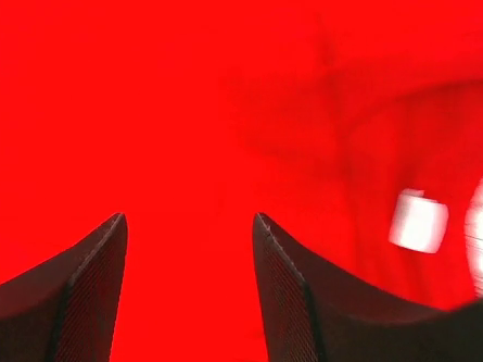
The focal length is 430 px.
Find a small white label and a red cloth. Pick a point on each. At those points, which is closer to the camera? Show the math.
Small white label: pixel (420, 221), depth ≈ 21.1 cm
Red cloth: pixel (188, 69), depth ≈ 24.2 cm
Compare the depths: 21.1 < 24.2
Answer: small white label
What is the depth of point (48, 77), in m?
0.28
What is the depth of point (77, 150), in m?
0.29
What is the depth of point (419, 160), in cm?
20.4
